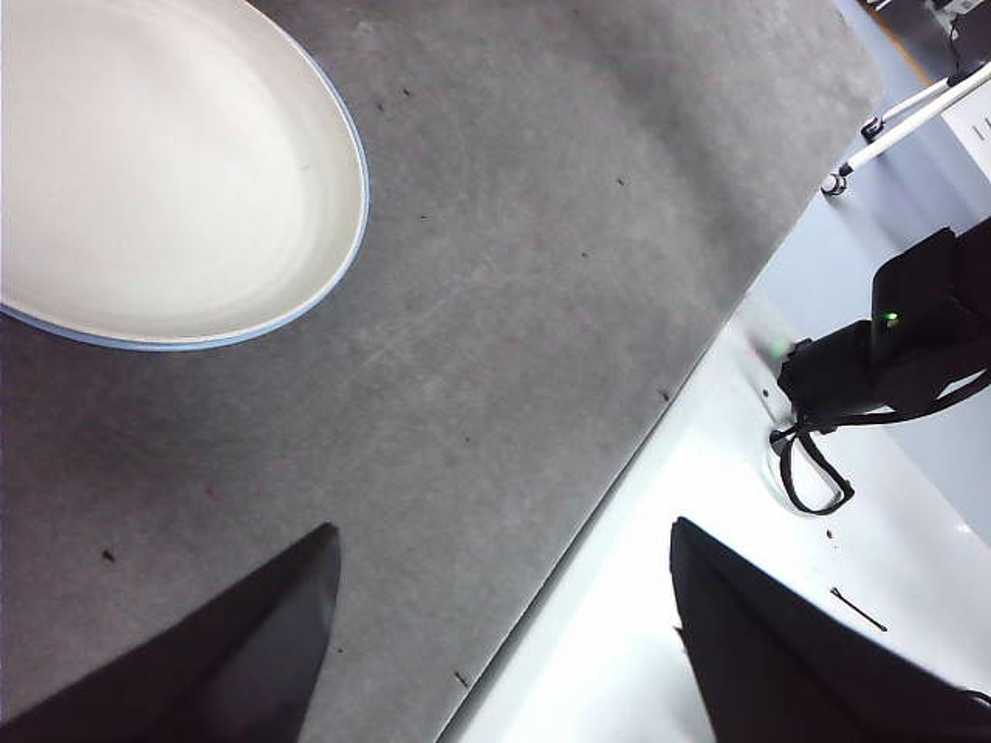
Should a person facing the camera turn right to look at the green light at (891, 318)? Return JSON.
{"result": "no"}
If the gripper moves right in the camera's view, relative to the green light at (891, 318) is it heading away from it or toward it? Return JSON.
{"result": "toward it"}
